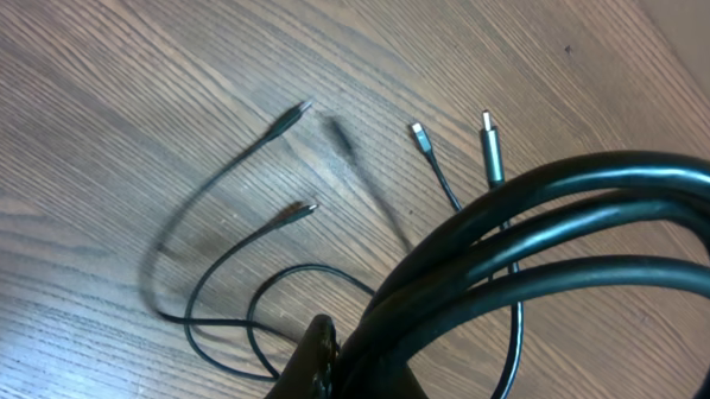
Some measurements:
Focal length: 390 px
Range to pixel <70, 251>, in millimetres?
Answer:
289mm
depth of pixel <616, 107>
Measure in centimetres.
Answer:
44.6cm
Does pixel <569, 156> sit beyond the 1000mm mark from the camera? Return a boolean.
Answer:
False
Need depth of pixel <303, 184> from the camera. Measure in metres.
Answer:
0.339m
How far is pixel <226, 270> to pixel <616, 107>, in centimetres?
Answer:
46.3cm
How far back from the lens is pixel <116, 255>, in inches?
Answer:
11.8in
